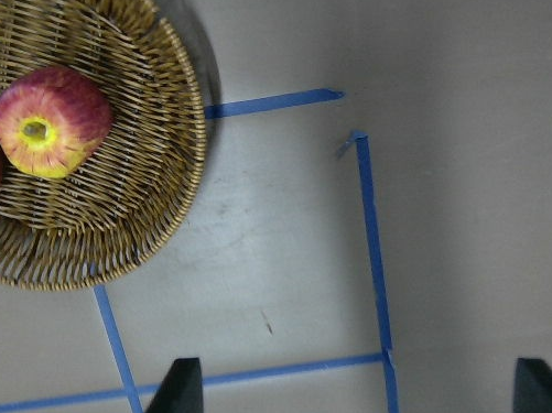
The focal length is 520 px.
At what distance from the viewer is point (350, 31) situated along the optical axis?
0.37m

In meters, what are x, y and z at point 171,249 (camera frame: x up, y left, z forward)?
(-0.035, 0.086, 0.431)

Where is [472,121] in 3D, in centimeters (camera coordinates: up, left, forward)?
(6.5, -15.1, 38.6)

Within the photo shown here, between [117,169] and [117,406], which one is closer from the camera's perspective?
[117,169]

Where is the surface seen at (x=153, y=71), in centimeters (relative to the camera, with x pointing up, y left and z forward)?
(9.8, 8.8, 37.7)

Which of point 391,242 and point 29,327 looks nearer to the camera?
point 391,242

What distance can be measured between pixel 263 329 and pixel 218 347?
0.04m

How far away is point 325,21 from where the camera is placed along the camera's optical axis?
36.5 cm

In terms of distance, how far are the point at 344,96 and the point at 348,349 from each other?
22.3 cm

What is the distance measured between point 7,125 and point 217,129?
0.14 m

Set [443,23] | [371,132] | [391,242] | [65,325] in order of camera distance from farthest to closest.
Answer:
1. [65,325]
2. [391,242]
3. [371,132]
4. [443,23]

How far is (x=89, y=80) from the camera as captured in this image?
1.201 ft

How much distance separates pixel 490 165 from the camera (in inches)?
15.62

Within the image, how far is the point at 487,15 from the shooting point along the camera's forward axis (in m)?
0.36

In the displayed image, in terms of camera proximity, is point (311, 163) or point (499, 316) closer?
point (311, 163)

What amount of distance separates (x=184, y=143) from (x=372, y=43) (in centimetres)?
15.5

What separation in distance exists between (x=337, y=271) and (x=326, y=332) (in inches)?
2.34

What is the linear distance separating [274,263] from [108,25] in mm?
220

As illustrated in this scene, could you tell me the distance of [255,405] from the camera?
47.8 cm

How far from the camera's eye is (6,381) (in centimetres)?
48.1

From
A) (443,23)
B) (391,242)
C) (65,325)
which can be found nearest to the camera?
(443,23)

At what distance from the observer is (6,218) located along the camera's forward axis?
421 millimetres

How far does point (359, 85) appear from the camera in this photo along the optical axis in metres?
0.38
